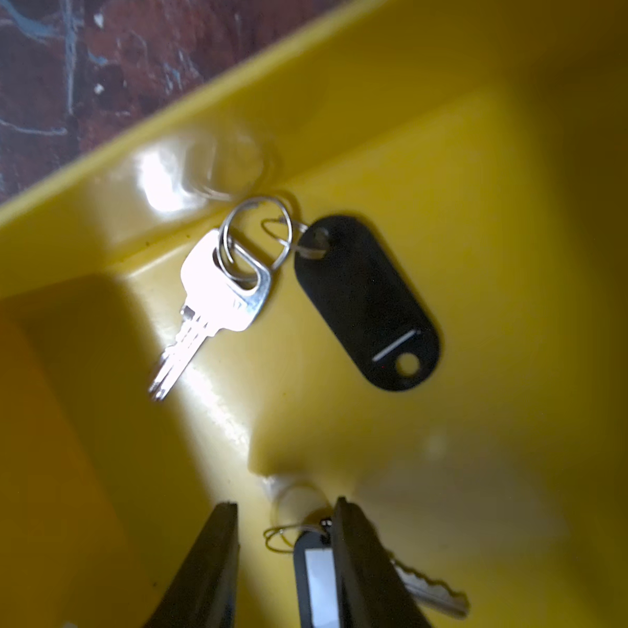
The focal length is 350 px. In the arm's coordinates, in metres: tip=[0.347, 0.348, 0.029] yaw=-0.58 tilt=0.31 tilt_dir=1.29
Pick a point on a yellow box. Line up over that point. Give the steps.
Yellow box: pixel (559, 149)
Where the gripper would land: (290, 483)
Gap right in the image ≈ 0.064 m
Gap up in the image ≈ 0.089 m
Image right, in the arm's axes = (cos(yaw), sin(yaw)) = (cos(-0.58), sin(-0.58)) = (0.836, -0.548)
Image up, in the arm's axes = (-sin(yaw), cos(yaw)) = (0.548, 0.836)
Move = gap right × image right + gap up × image up = 0.064 × (0.836, -0.548) + 0.089 × (0.548, 0.836) = (0.102, 0.039) m
Target = tip + move = (0.347, 0.348) + (0.102, 0.039) = (0.449, 0.387) m
Length of the move = √(0.102² + 0.039²) = 0.109 m
Already lined up (within 0.02 m)? 0.109 ≥ 0.02, so no
